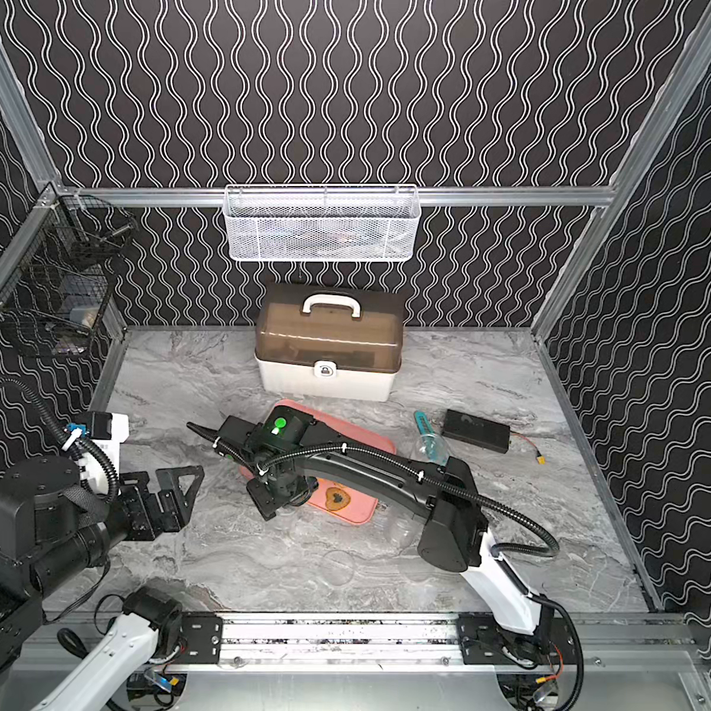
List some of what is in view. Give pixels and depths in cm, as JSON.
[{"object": "black battery pack with cable", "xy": [487, 434], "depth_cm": 100.2}]
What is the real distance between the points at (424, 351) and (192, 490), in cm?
82.4
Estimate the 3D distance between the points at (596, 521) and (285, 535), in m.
0.629
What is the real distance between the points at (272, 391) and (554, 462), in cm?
66.0
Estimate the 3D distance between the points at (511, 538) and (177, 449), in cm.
72.2
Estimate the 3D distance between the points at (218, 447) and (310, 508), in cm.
34.3
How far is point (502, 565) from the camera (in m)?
0.580
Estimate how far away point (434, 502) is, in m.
0.504
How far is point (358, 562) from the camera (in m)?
0.844
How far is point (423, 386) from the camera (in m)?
1.109
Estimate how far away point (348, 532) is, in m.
0.881
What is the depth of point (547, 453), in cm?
98.3
